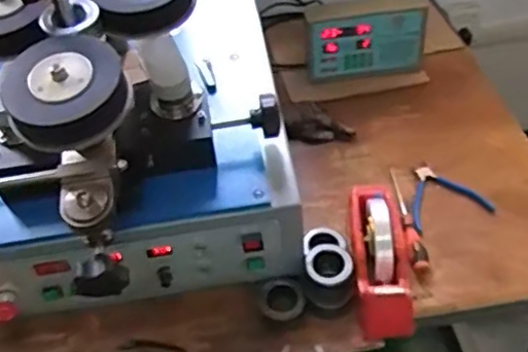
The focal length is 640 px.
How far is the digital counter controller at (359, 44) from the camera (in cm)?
126.0
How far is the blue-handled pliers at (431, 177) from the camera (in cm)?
106.1
